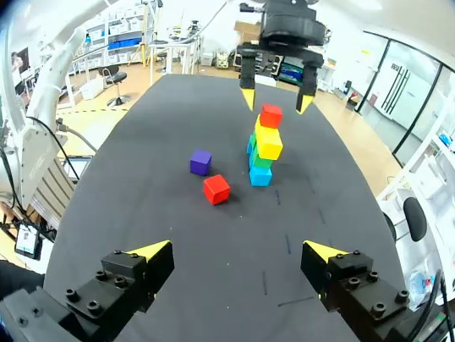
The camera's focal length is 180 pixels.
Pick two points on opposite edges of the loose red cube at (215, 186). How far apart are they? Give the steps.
Physical size ≈ 4.5 cm
Endpoints: (209, 177), (224, 201)
Size in pixels = √((224 - 209)² + (201 - 177)²) = 28 px
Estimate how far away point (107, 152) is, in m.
0.295
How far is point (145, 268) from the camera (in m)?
0.068
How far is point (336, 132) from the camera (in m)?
0.567
